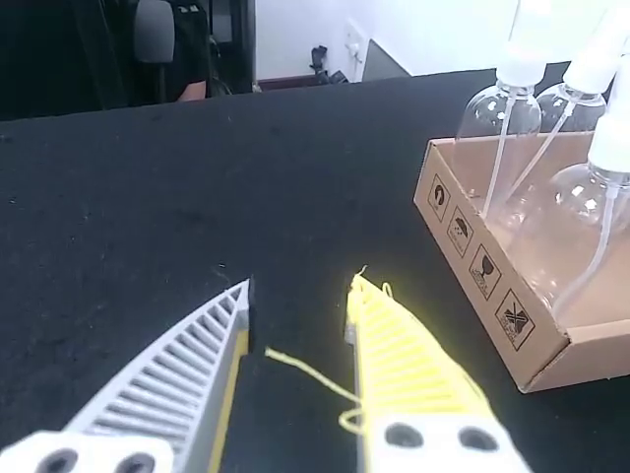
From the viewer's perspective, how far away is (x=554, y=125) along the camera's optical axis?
23.8 cm

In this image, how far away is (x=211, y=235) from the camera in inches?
10.26

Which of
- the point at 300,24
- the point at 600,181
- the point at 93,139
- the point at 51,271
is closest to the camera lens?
the point at 600,181

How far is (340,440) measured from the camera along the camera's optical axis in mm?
185

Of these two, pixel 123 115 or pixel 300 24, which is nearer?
pixel 123 115

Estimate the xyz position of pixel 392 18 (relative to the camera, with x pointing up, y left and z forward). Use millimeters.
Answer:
(522, -222, 1110)

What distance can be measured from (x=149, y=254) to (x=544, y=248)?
0.201m

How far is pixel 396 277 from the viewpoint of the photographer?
0.810ft

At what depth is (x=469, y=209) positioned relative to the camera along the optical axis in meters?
0.225

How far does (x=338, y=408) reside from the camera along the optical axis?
194 millimetres

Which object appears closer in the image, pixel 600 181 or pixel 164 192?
pixel 600 181

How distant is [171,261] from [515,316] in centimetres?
17.3

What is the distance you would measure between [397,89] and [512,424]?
295mm

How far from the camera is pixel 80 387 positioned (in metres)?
0.194

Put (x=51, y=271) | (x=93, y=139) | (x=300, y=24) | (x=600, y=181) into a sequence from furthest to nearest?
(x=300, y=24), (x=93, y=139), (x=51, y=271), (x=600, y=181)

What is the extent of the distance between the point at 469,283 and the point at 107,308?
184mm

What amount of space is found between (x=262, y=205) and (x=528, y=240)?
0.151 meters

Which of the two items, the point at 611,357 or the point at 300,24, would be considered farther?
the point at 300,24

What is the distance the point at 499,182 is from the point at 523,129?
1.44 inches

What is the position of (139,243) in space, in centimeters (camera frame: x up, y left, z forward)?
(-0.8, 9.2, 25.2)

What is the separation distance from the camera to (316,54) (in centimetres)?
142.5

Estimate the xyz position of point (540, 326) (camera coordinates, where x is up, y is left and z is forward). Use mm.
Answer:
(-40, -99, 186)

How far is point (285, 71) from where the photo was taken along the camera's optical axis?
1469 mm
